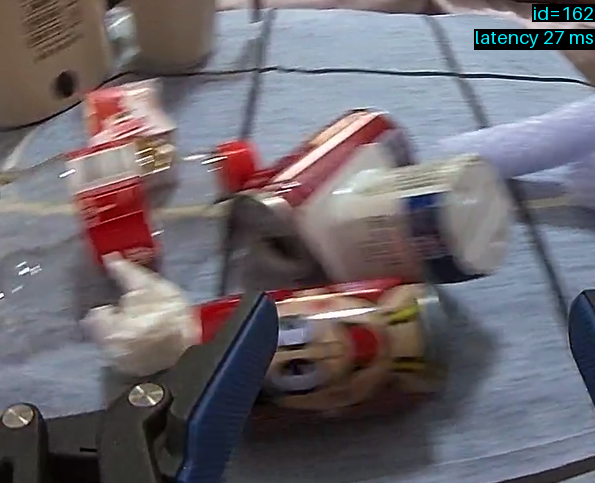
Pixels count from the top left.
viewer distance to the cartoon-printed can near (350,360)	6.1 in
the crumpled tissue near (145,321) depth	7.1 in
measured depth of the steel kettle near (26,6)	10.9 in
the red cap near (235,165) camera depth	9.3 in
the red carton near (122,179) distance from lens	8.0 in
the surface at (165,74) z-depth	14.6 in
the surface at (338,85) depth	13.9 in
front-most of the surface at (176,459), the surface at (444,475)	The surface at (176,459)
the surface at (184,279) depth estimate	9.3 in
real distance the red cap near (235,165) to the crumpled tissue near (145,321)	3.6 in
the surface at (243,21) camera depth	17.1 in
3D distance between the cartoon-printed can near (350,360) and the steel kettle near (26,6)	12.4 in
